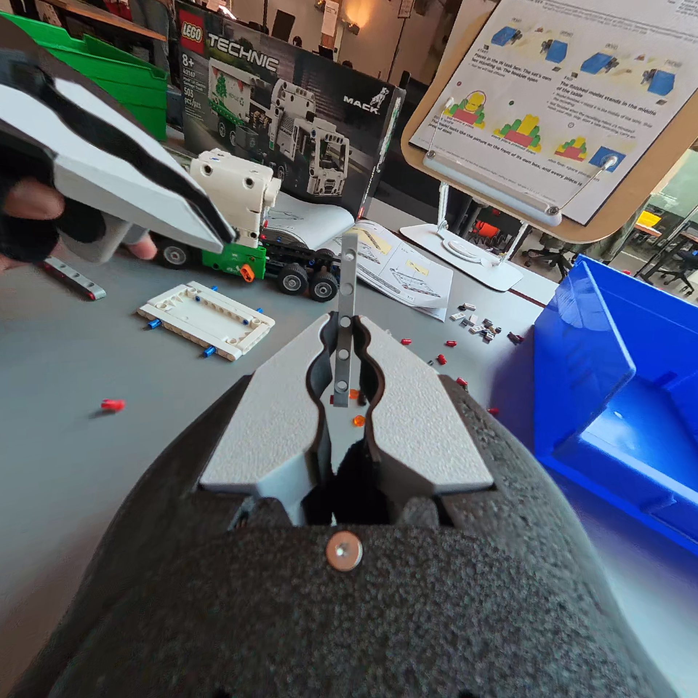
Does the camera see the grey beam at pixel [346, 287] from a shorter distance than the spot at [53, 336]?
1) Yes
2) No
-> 1) Yes
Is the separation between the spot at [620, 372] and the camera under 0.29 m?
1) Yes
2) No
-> 1) Yes
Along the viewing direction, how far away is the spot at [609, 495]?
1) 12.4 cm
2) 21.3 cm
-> 2) 21.3 cm
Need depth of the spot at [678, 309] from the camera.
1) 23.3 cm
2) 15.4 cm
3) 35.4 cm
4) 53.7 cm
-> 3) 35.4 cm
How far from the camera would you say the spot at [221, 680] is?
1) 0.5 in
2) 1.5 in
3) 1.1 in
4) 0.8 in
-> 2) 1.5 in
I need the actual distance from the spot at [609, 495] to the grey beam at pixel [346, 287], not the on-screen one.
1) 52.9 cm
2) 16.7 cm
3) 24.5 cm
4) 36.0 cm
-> 3) 24.5 cm
